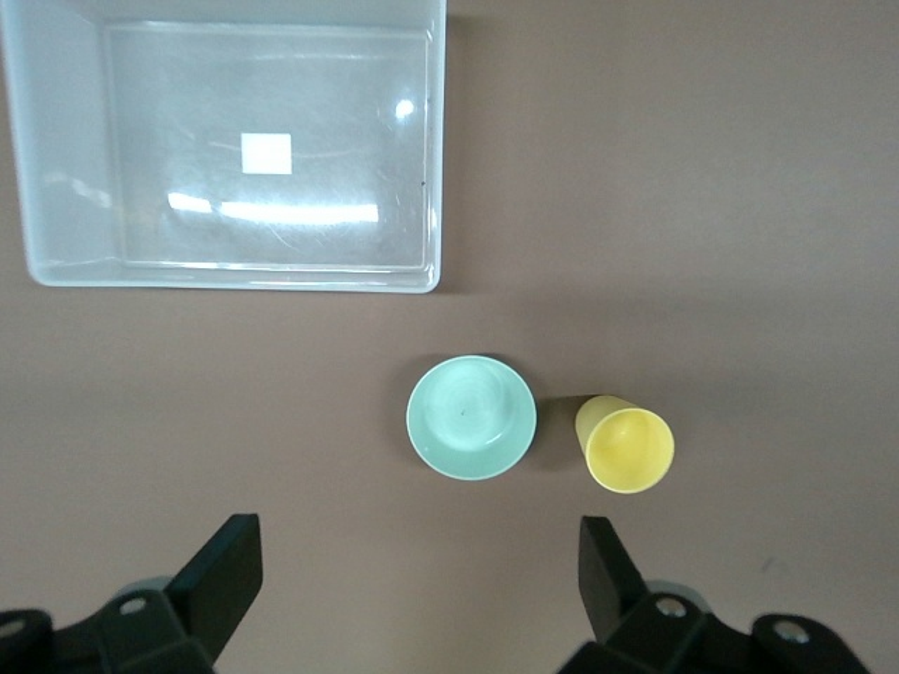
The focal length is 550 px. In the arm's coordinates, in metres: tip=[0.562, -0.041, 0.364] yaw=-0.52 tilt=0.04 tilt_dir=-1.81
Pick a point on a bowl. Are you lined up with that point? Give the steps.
Bowl: pixel (471, 416)
Spot straight below the gripper: (439, 357)
Gap right in the picture ≈ 0.029 m
Gap up in the picture ≈ -0.061 m
Picture right, in the arm's axes = (cos(yaw), sin(yaw)) = (cos(-0.52), sin(-0.52)) = (0.868, -0.497)
Picture up, in the arm's axes = (-sin(yaw), cos(yaw)) = (0.497, 0.868)
Move = gap right · picture right + gap up · picture up = 0.029 · (0.868, -0.497) + (-0.061) · (0.497, 0.868) = (-0.005, -0.067) m
Target = tip + move = (0.562, -0.041) + (-0.005, -0.067) = (0.557, -0.108) m
Length of the move = √((-0.005)² + (-0.067)²) = 0.067 m
Lined up (within 0.02 m)? 0.067 ≥ 0.02, so no
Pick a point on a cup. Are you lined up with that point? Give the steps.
Cup: pixel (627, 444)
Spot straight below the gripper: (439, 357)
Gap right in the picture ≈ 0.182 m
Gap up in the picture ≈ -0.088 m
Picture right, in the arm's axes = (cos(yaw), sin(yaw)) = (cos(-0.52), sin(-0.52)) = (0.868, -0.497)
Picture up, in the arm's axes = (-sin(yaw), cos(yaw)) = (0.497, 0.868)
Move = gap right · picture right + gap up · picture up = 0.182 · (0.868, -0.497) + (-0.088) · (0.497, 0.868) = (0.114, -0.167) m
Target = tip + move = (0.562, -0.041) + (0.114, -0.167) = (0.676, -0.208) m
Length of the move = √(0.114² + (-0.167)²) = 0.202 m
Lined up (within 0.02 m)? 0.202 ≥ 0.02, so no
